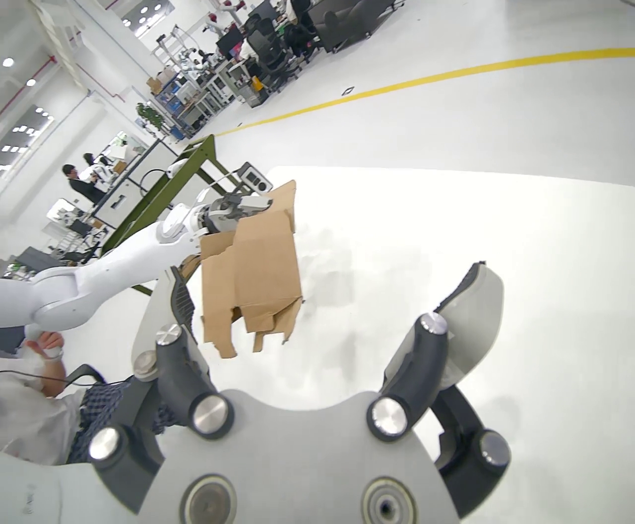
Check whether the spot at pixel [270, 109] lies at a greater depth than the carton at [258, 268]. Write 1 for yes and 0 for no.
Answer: 1
